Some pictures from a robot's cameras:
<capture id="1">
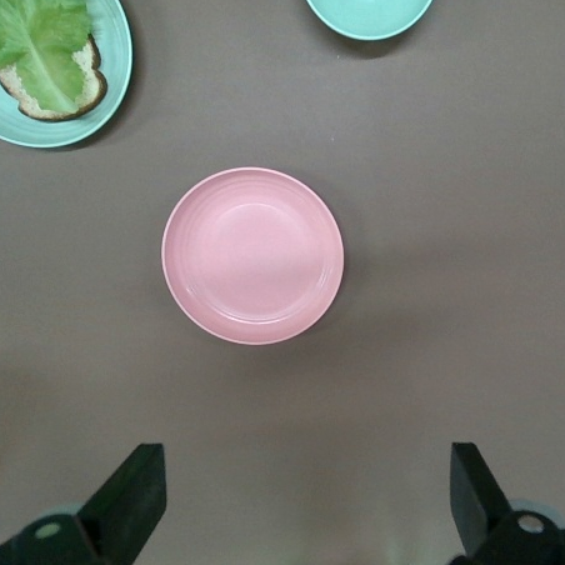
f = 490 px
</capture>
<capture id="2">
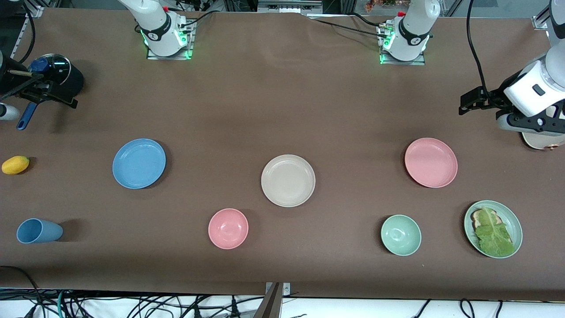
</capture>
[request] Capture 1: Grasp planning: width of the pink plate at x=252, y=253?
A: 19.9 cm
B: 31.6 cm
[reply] A: 19.9 cm
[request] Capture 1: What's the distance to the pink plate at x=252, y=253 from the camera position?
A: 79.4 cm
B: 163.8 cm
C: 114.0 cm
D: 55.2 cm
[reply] D: 55.2 cm
